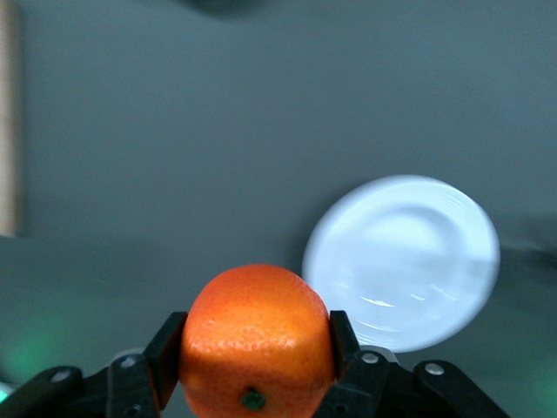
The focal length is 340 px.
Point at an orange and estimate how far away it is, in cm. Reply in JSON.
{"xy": [258, 336], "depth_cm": 12.4}
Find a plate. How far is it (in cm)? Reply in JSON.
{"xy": [402, 261], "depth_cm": 40.6}
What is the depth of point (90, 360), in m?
0.434
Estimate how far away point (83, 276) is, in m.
0.399
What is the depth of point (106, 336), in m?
0.425
